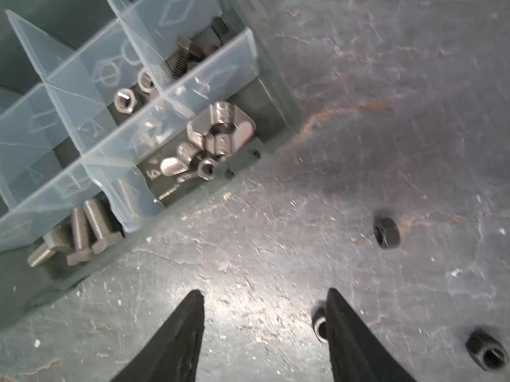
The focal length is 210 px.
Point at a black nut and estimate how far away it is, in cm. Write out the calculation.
Location: (487, 352)
Edge pixels: (476, 363), (497, 341)
Size in the image = sqrt((497 - 476)^2 + (363 - 341)^2) = 30 px
Actual size: about 2.2 cm
Distance from the camera = focal length * actual size / size in the image = 210 * 2.2 / 30 = 15.4 cm
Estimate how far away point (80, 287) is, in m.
0.220
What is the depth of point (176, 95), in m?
0.152
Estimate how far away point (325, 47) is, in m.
0.190
